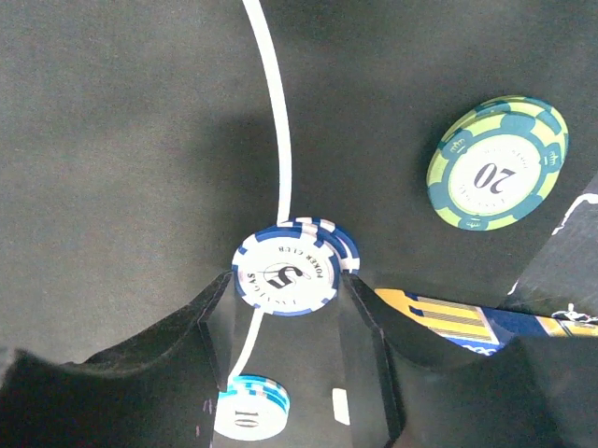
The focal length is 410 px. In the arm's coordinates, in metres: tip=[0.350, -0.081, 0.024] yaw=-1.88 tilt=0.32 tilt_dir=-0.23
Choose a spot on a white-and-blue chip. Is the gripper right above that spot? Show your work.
White-and-blue chip: pixel (287, 273)
Where the gripper would land: (288, 279)
Error right in the picture: about -0.001 m
Error up in the picture: about 0.003 m
Picture right, in the arm's axes = (cos(yaw), sin(yaw)) = (cos(-1.88), sin(-1.88)) = (-0.304, -0.953)
Picture up, in the arm's axes = (-sin(yaw), cos(yaw)) = (0.953, -0.304)
Move = error right * picture right + error up * picture up = -0.001 * (-0.304, -0.953) + 0.003 * (0.953, -0.304) = (0.003, 0.000) m
New position = tip + move = (0.350, -0.081) + (0.003, 0.000) = (0.353, -0.081) m
Length of the move = sqrt(0.003^2 + 0.000^2) = 0.003 m
Lined up (within 0.02 m)? 0.003 < 0.02, so yes
